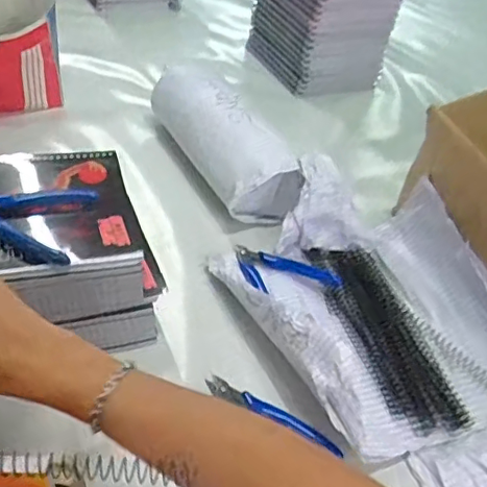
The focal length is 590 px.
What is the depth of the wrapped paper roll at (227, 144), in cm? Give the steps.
Edge pixels: (170, 67), (284, 217)
Physical span ~ 24.3 cm
Apparent span = sqrt((284 - 170)**2 + (217 - 67)**2) = 188 px
Distance from the camera = focal length * physical span / apparent span = 590 * 24.3 / 188 = 76.3 cm
